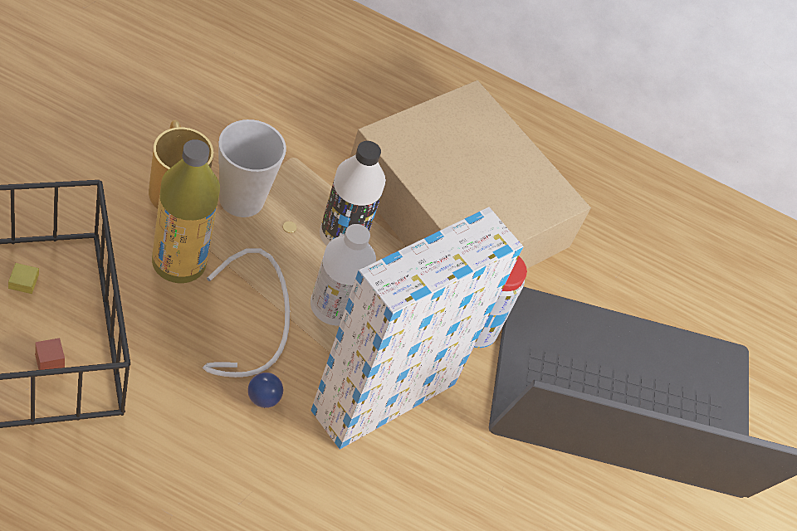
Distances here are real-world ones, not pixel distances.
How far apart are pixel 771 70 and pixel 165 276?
86.6 centimetres

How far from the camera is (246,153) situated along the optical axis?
1786 mm

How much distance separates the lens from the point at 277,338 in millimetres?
1697

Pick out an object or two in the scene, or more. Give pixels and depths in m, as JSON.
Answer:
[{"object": "box", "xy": [471, 173], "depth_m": 1.804}]

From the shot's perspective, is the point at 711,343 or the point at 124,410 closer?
the point at 124,410

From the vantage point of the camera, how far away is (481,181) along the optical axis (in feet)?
5.906

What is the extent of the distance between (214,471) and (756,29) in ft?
3.031

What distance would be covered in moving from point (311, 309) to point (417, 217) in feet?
0.609

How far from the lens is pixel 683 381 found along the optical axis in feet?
5.847

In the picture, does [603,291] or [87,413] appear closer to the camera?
[87,413]

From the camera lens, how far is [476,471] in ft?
5.408

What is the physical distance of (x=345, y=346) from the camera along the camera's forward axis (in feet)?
4.925

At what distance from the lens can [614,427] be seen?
1.556 m

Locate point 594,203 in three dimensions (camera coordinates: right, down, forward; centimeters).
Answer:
(28.2, -8.9, 194.7)

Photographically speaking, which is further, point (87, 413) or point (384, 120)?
point (384, 120)

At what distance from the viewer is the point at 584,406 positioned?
1507 mm

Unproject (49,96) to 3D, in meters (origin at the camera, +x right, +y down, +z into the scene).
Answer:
(-0.476, -0.231, 1.841)

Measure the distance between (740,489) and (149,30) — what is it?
1.038 meters
